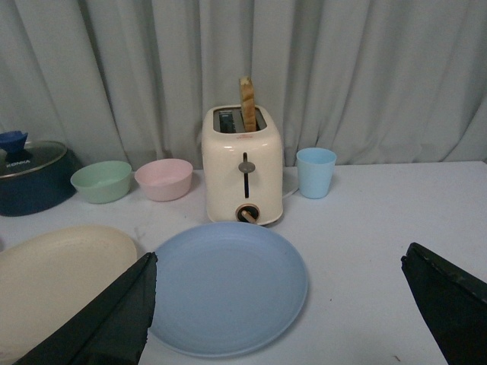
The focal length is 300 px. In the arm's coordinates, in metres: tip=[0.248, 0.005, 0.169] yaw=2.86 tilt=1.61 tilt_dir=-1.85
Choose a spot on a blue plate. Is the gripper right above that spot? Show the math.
Blue plate: at (229, 285)
Going straight down, the gripper lands: below the image
Error right in the image ≈ -0.037 m
Error up in the image ≈ 0.230 m
Image right, in the arm's axes = (cos(yaw), sin(yaw)) = (cos(2.86), sin(2.86)) = (-0.961, 0.278)
Image up, in the arm's axes = (-sin(yaw), cos(yaw)) = (-0.278, -0.961)
Move = error right * image right + error up * image up = -0.037 * (-0.961, 0.278) + 0.230 * (-0.278, -0.961) = (-0.028, -0.231) m
Target = tip + move = (0.248, 0.005) + (-0.028, -0.231) = (0.220, -0.226) m
Distance to move = sqrt((-0.028)^2 + (-0.231)^2) = 0.233 m
Lined up (within 0.02 m)? 0.233 >= 0.02, so no
